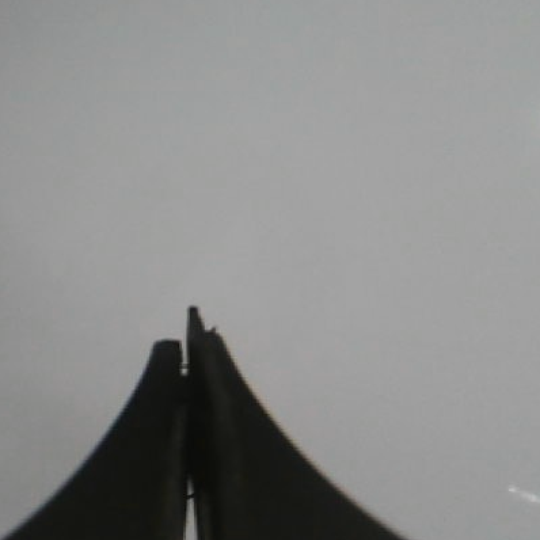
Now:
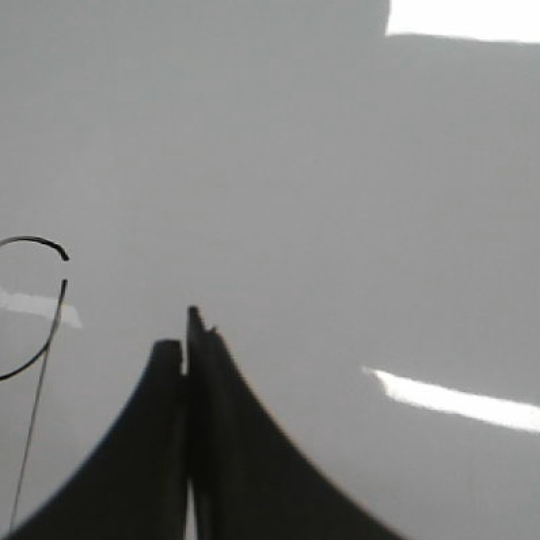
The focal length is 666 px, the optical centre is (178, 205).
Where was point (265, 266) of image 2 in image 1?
[428, 442]
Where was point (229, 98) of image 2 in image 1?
[397, 265]
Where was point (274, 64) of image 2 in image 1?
[444, 237]
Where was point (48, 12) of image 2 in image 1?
[227, 164]
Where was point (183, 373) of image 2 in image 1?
on the gripper
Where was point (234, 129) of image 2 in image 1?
[400, 297]
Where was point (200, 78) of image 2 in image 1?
[368, 241]
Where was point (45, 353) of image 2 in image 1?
hidden
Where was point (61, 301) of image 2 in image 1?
hidden
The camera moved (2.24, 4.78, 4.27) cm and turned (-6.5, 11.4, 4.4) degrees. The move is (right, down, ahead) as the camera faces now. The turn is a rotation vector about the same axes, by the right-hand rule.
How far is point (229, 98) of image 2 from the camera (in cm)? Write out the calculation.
Match in image 1: (397, 265)
Lens distortion: small
Corrected for the turn = (397, 265) rotated by (6.5, -11.4, -4.4) degrees = (258, 177)
Parallax in y = 177 - 98 = 79 px
Pixels from centre = 177 - 205 = -28 px
Depth = (focal length * move down - pixels from centre * move ahead) / parallax = (666 * 4.78 - (-28) * 4.27) / 79 = (3183.48 - (-119.56)) / 79 = 3303.04 / 79 = 41.8 cm
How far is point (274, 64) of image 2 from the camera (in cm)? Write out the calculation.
Match in image 1: (444, 237)
Lens distortion: small
Corrected for the turn = (444, 237) rotated by (6.5, -11.4, -4.4) degrees = (299, 147)
Parallax in y = 147 - 64 = 83 px
Pixels from centre = 147 - 205 = -58 px
Depth = (focal length * move down - pixels from centre * move ahead) / parallax = (666 * 4.78 - (-58) * 4.27) / 83 = (3183.48 - (-247.66)) / 83 = 3431.14 / 83 = 41.3 cm
